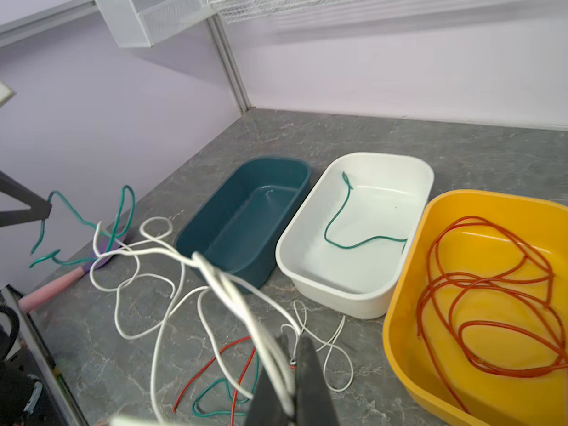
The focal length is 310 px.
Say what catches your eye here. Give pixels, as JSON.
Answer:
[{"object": "white cable", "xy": [220, 280]}]

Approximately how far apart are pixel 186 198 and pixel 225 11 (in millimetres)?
386

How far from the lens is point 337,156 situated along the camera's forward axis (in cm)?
64.1

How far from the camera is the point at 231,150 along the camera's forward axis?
0.80 metres

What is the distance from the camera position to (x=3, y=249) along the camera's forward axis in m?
0.65

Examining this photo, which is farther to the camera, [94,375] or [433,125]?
[433,125]

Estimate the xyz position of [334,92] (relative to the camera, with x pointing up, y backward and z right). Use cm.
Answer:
(29.3, -76.7, 13.1)

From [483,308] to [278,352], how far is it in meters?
0.35

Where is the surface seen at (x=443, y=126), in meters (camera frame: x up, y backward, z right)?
(0.165, -0.603, 0.322)

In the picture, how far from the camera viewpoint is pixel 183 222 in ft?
2.11

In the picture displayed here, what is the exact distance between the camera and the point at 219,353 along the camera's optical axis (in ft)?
1.38

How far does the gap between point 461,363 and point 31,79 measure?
0.83 meters

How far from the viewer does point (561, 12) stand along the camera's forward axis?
43.2cm

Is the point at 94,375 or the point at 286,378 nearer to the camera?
the point at 286,378

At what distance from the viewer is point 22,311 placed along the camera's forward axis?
57.0 cm

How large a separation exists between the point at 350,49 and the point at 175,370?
2.167 ft

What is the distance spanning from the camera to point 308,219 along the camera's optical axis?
47.4 centimetres

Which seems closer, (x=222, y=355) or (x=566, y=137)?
(x=222, y=355)
